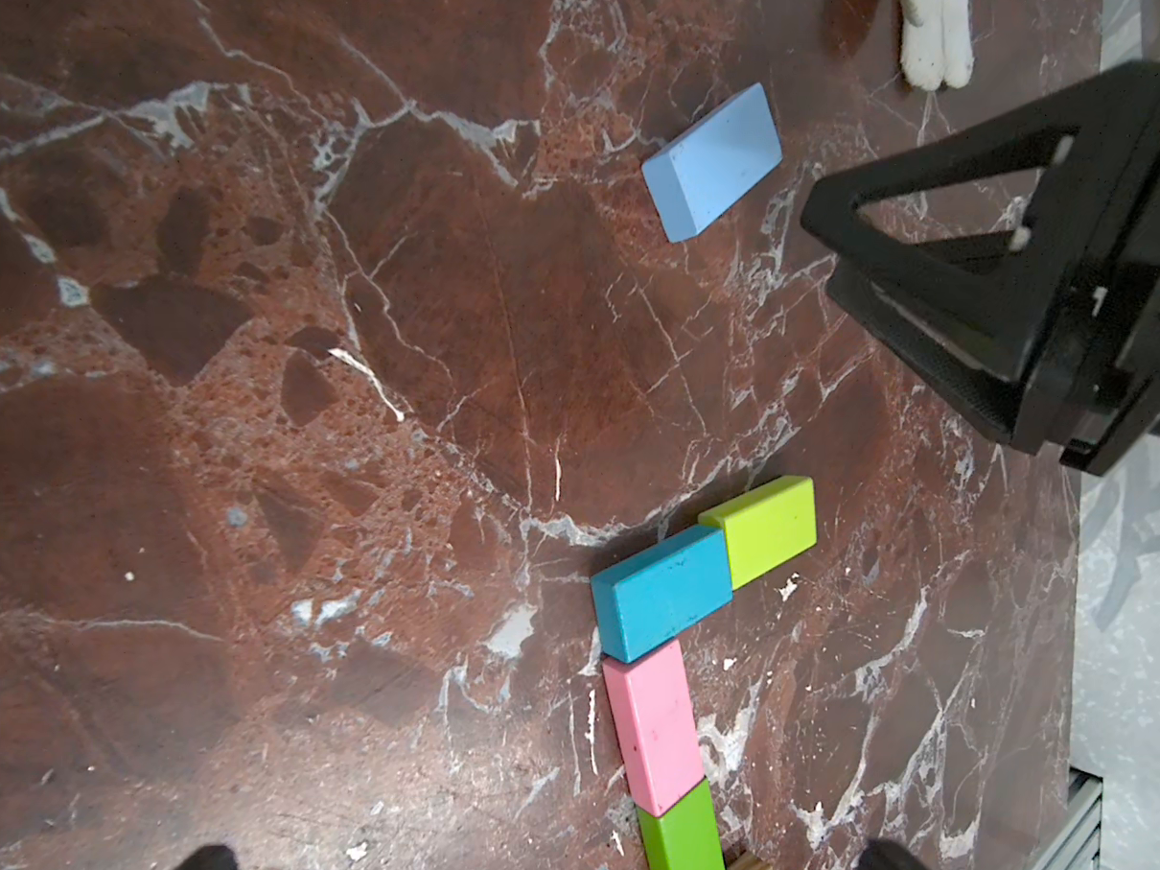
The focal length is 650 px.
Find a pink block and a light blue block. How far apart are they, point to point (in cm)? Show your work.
Pink block: at (650, 699), depth ≈ 24.3 cm
Light blue block: at (707, 168), depth ≈ 23.7 cm
Gap across the image ≈ 18.5 cm
Depth gap = 24.3 - 23.7 = 0.6 cm
Total distance = √(gap across the image² + depth gap²) = √(18.5² + 0.6²) = 18.5 cm
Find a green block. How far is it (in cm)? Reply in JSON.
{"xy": [676, 835], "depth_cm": 25.8}
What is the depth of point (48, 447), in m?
0.15
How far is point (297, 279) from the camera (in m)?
0.17
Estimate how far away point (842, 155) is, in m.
0.31
